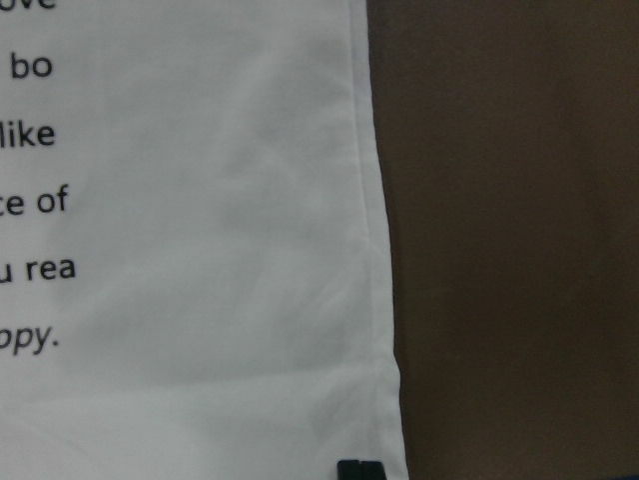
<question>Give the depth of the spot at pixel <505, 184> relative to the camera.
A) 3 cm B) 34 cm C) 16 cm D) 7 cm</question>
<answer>C)</answer>
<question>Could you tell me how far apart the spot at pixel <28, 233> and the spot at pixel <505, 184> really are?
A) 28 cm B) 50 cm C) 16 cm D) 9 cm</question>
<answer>C)</answer>
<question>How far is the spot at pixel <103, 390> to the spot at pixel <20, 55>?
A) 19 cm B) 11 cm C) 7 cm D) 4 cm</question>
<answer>B)</answer>
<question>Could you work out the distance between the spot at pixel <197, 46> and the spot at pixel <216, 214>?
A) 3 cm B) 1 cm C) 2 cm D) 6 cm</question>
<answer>D)</answer>
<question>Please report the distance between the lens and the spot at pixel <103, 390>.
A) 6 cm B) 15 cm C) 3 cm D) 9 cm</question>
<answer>B)</answer>
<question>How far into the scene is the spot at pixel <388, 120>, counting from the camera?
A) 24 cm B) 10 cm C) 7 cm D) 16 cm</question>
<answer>D)</answer>
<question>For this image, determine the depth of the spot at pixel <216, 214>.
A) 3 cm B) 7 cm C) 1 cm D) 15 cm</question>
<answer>D)</answer>
